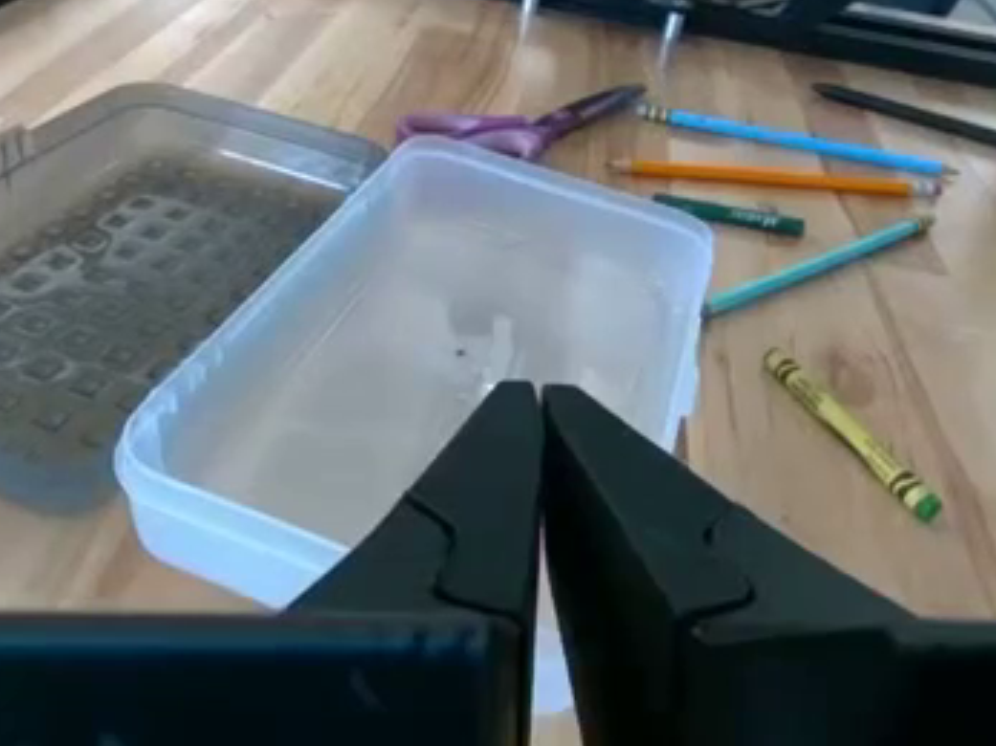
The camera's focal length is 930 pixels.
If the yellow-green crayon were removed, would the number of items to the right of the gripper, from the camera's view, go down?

yes

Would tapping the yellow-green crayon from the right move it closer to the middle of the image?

yes

